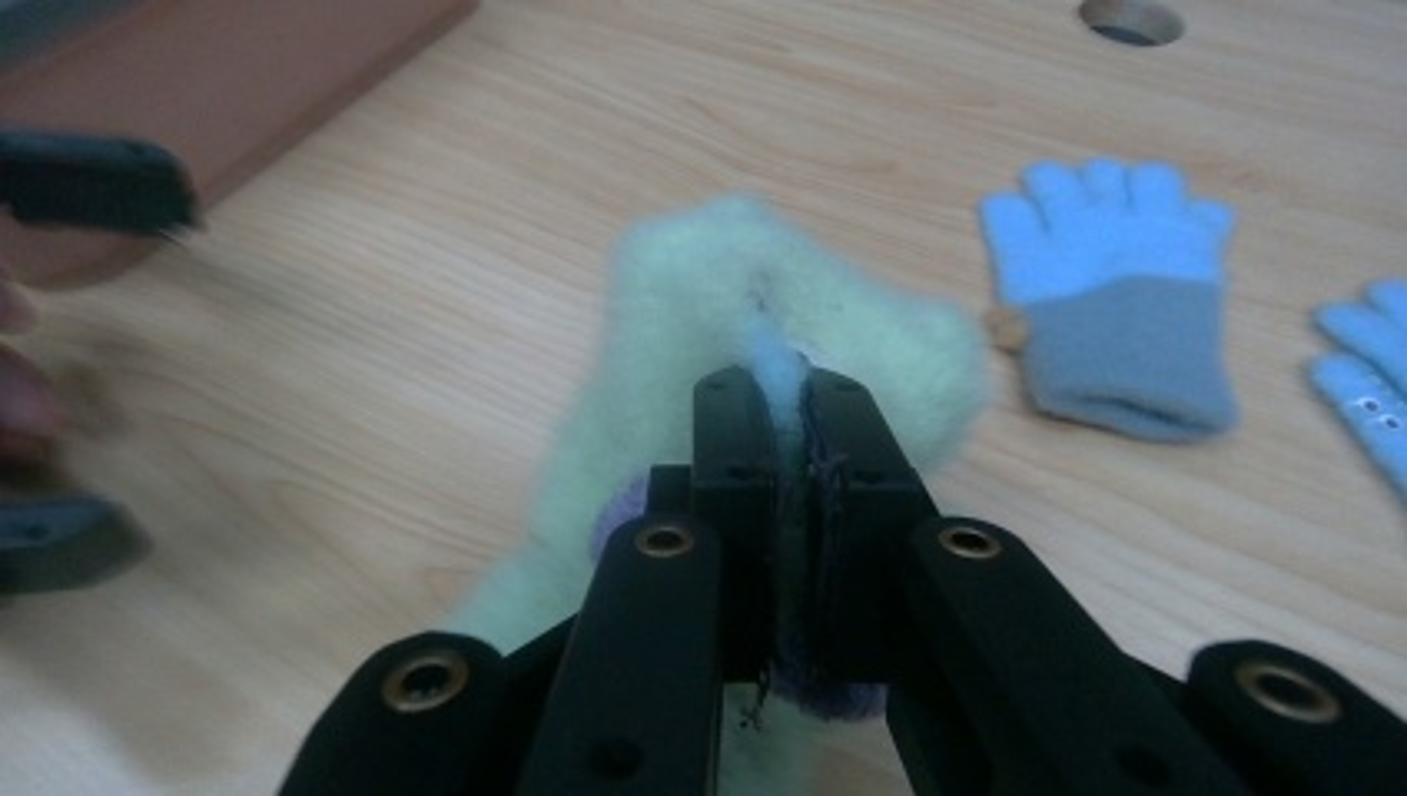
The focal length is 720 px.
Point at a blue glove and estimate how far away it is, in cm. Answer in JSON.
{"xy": [1106, 243], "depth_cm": 25.6}
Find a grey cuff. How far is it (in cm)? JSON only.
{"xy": [1126, 373], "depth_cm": 21.3}
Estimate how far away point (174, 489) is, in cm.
21.1
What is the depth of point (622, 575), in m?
0.07
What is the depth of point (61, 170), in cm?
17.5
